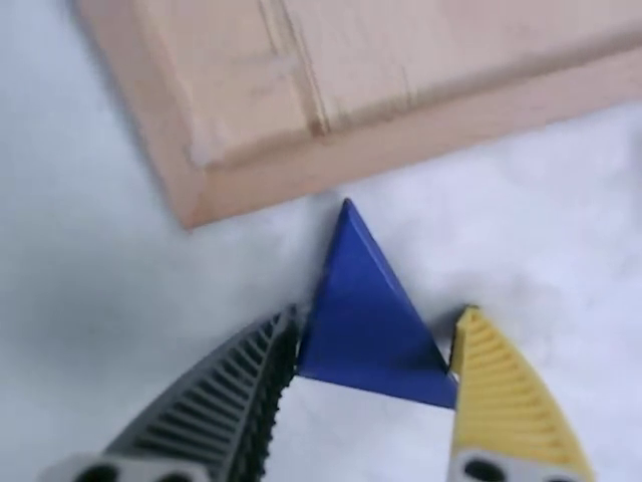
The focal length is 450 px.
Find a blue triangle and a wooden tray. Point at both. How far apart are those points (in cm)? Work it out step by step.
Blue triangle: at (368, 341), depth ~ 11.6 cm
Wooden tray: at (266, 102), depth ~ 9.9 cm
Difference across the image ~ 6.1 cm
Depth difference = 11.6 - 9.9 = 1.7 cm
Straight-line distance = sqrt(difference across the image**2 + depth difference**2) = sqrt(6.1**2 + 1.7**2) = 6.3 cm
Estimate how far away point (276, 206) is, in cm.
10.8
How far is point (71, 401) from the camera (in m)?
0.13
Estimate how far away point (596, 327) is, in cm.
11.8
